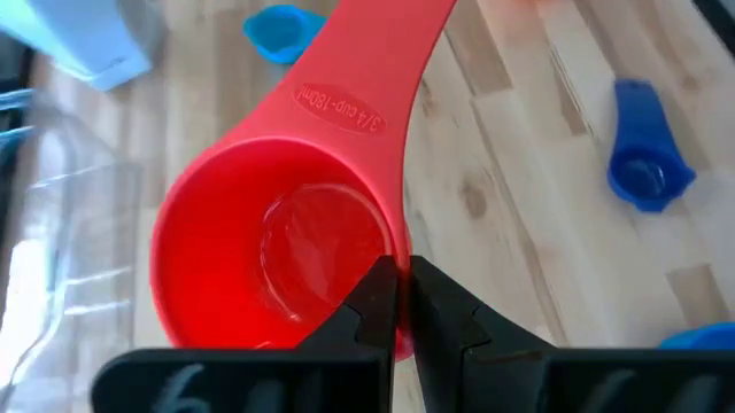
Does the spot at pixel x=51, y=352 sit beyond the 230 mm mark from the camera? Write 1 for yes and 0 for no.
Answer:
1
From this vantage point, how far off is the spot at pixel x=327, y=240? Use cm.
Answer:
13.5 cm.
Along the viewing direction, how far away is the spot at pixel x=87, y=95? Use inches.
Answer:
17.4 in.
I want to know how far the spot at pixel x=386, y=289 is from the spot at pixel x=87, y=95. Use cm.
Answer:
52.0 cm.
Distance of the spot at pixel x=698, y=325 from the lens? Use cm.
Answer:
26.2 cm.
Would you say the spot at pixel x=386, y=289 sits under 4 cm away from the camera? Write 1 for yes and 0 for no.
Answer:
0
